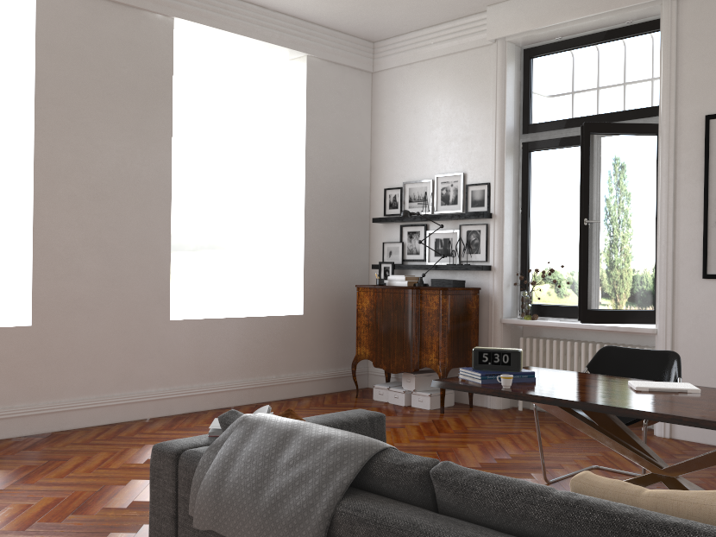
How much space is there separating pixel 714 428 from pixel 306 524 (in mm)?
1867

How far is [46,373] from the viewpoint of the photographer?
244 inches

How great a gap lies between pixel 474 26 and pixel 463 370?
4657 millimetres

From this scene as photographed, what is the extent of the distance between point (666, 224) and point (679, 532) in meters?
5.08

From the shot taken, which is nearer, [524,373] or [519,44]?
[524,373]

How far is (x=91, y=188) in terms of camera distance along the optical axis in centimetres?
645

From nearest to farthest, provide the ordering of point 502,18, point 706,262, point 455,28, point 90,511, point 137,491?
point 90,511 → point 137,491 → point 706,262 → point 502,18 → point 455,28

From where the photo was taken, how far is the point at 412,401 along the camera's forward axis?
7.68 metres

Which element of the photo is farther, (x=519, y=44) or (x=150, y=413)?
(x=519, y=44)

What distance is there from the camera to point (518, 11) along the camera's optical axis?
735cm

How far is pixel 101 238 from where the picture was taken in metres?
6.52

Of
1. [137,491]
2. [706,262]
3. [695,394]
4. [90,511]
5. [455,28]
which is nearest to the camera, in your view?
[695,394]

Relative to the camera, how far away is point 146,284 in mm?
6832

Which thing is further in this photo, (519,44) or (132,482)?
(519,44)

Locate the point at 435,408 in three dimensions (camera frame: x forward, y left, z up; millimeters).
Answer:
(7578, -763, -1387)

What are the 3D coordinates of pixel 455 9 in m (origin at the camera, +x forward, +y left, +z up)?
(7.73, -0.98, 2.60)

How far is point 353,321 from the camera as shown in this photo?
8721 millimetres

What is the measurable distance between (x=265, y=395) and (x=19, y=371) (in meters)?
2.53

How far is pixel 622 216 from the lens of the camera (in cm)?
674

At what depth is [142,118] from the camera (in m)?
6.80

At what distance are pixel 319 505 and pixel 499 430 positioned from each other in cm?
447

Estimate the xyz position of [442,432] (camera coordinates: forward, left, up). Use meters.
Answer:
(6.47, -0.71, -1.39)

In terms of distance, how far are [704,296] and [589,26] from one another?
8.88 feet
